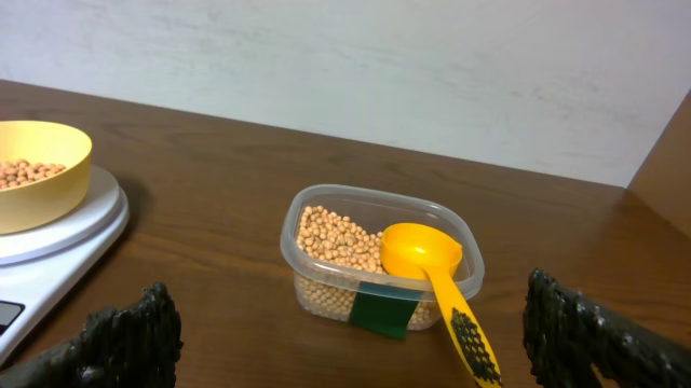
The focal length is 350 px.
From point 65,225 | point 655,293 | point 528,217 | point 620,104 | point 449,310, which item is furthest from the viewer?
point 620,104

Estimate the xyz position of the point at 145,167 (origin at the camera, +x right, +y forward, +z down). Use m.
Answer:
(-0.245, 0.433, -0.030)

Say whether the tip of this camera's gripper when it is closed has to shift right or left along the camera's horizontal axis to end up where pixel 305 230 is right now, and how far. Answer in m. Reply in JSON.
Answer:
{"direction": "left", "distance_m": 0.030}

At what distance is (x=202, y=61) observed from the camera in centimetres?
55.6

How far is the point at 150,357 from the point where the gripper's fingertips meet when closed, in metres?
0.049

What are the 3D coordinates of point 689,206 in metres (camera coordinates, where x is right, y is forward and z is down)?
(0.559, 0.560, 0.023)

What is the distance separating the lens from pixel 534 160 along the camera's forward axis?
0.645 meters

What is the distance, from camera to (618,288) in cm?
39.6

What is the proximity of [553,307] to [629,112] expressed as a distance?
71.0cm

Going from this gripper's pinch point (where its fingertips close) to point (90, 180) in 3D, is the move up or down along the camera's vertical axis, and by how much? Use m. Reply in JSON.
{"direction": "up", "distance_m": 0.045}

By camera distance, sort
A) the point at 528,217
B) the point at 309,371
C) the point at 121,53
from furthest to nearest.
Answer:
the point at 121,53
the point at 528,217
the point at 309,371

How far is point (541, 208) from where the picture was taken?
1.731 ft

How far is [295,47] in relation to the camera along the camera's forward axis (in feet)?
1.793

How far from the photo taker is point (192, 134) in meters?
0.532

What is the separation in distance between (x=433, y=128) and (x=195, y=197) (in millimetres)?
409

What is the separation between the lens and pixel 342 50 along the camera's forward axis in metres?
0.549

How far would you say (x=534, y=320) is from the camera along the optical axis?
8.5cm

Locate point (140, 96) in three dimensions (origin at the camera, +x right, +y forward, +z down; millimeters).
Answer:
(-339, 585, -161)

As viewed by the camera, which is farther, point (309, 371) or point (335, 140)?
point (335, 140)

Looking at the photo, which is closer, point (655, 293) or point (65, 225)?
point (65, 225)

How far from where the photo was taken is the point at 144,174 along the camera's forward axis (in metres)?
0.421

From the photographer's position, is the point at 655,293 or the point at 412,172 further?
the point at 412,172

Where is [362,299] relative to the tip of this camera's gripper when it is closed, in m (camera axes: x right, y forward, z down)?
(0.015, 0.163, 0.044)

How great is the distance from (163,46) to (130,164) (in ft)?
0.733

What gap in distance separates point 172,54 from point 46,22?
0.610 feet

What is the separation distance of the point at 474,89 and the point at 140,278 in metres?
0.542

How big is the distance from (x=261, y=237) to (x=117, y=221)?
0.428 ft
